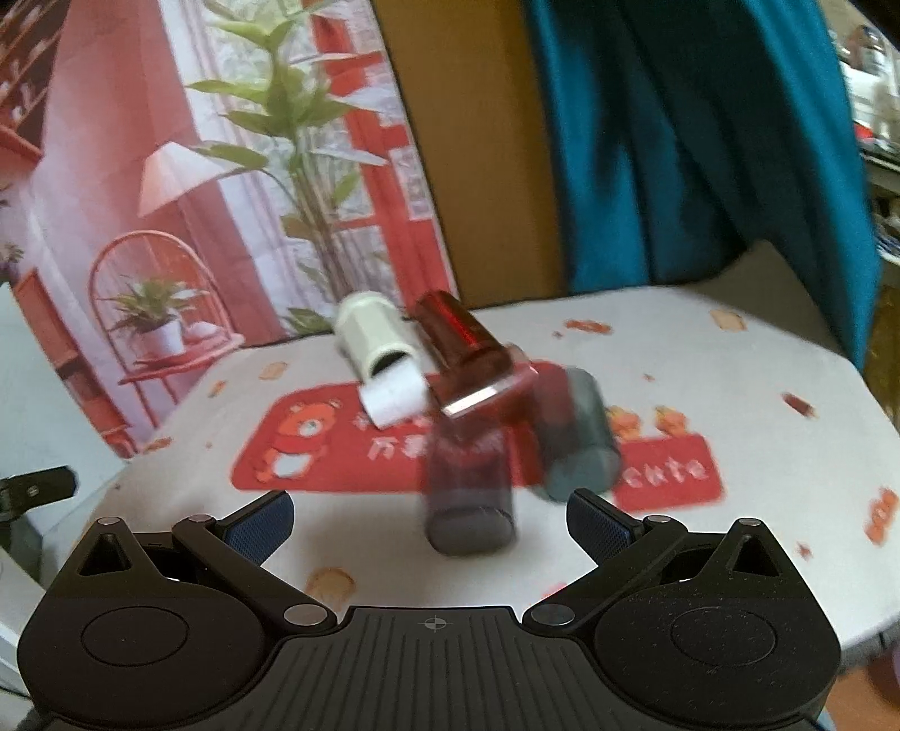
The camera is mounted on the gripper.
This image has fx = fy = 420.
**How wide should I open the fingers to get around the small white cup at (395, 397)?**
roughly 6.8 centimeters

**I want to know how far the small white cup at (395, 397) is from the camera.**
roughly 41.3 centimeters

